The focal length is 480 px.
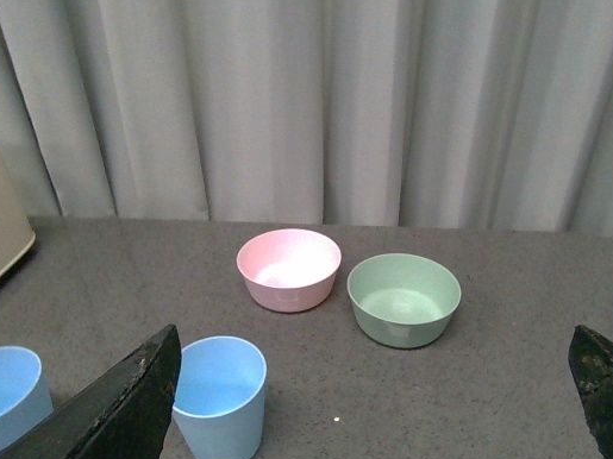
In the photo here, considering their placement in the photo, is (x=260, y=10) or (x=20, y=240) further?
(x=20, y=240)

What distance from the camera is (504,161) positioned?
0.68 metres

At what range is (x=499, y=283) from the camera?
1.878ft

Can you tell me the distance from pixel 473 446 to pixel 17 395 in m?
0.37

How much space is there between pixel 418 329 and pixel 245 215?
1.183ft

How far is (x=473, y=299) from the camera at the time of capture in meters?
0.55

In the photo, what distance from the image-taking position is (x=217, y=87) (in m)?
0.63

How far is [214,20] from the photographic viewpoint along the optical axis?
22.90 inches

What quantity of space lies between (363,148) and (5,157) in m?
0.51

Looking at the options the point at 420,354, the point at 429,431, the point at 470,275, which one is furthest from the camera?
the point at 470,275

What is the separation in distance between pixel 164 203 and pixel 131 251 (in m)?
0.10

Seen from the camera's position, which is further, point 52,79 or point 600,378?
point 52,79

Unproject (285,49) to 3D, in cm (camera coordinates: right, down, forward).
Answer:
(-2.6, -21.8, 57.5)

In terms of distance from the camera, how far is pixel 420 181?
69.5 cm

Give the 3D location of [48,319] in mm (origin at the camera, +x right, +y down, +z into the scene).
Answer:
(-289, 101, 540)

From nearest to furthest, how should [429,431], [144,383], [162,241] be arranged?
[144,383] → [429,431] → [162,241]

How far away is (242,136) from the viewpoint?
2.138ft

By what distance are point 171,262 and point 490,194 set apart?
0.47 m

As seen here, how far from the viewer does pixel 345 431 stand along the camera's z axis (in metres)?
0.40

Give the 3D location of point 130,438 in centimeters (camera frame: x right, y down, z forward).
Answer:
(-2.9, 3.5, 7.9)

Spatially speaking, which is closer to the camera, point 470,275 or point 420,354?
point 420,354

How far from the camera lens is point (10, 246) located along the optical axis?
0.60m

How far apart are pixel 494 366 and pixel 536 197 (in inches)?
12.80
